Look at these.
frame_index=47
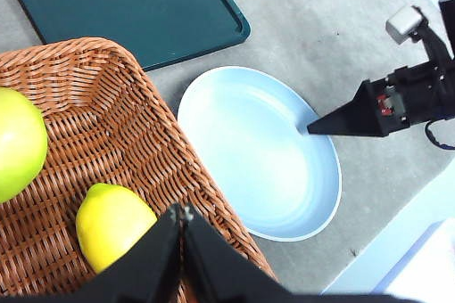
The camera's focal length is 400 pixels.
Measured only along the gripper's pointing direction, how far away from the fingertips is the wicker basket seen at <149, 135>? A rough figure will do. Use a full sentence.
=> Projected onto the approach axis, the distance from the fingertips to the wicker basket seen at <149, 135> comes to 21 cm.
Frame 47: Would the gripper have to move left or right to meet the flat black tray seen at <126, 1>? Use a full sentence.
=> To center on the flat black tray seen at <126, 1>, the arm must translate left.
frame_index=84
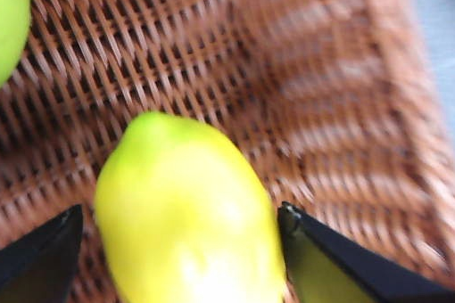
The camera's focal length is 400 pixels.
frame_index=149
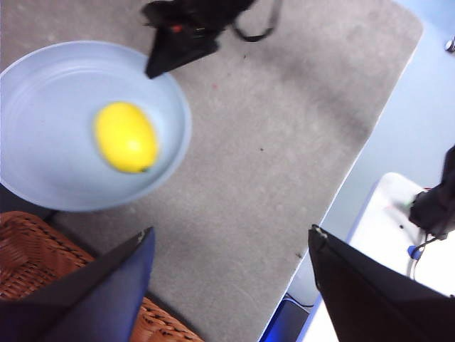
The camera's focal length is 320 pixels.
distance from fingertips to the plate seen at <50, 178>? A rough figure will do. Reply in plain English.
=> Straight-line range from the fingertips to the plate seen at <50, 178>: 34 cm.
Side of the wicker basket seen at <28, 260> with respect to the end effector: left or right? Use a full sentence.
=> From the hand's current position, the wicker basket seen at <28, 260> is to the left.
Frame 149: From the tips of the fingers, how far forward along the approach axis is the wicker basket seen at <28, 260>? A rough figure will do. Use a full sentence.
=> In the gripper's forward direction, the gap from the tips to the wicker basket seen at <28, 260> measures 19 cm.
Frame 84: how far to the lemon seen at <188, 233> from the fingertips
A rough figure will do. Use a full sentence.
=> The straight-line distance between the gripper tips and the lemon seen at <188, 233> is 2 cm.
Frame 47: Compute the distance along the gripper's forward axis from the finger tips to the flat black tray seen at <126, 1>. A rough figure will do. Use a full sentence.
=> The forward offset of the flat black tray seen at <126, 1> from the gripper's fingertips along the approach axis is 38 cm.
